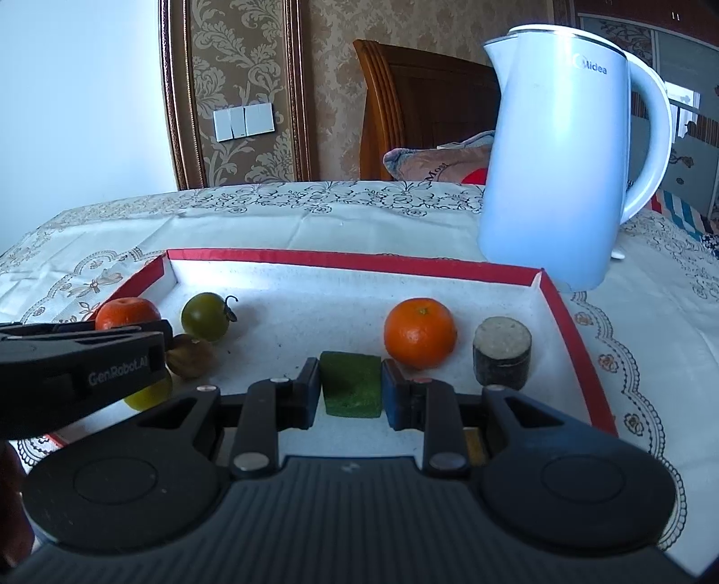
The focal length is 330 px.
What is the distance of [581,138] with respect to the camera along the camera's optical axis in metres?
0.208

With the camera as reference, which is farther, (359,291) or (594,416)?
(359,291)

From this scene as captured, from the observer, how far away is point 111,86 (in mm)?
616

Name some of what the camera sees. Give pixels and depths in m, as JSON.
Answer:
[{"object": "brown fruit", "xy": [191, 354], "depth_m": 0.184}, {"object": "white Midea kettle", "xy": [557, 165], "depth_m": 0.228}]

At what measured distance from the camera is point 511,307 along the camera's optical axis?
23.3 centimetres

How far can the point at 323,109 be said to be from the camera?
1.022 m

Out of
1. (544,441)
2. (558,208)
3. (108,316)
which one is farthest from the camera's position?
(558,208)

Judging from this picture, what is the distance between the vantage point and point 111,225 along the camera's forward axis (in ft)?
1.493

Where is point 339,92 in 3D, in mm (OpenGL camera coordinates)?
(-32, 661, -1025)

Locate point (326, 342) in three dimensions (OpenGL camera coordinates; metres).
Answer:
(-0.015, -0.039, -0.219)

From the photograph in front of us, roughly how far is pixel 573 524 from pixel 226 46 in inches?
40.62

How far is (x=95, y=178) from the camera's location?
72.5cm

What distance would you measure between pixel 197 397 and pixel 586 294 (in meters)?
0.315

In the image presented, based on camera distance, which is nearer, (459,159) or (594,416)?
(594,416)

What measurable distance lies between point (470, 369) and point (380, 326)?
0.068 m

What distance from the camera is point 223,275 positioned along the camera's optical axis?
0.894ft

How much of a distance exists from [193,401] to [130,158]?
0.950m

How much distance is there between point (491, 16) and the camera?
1268mm
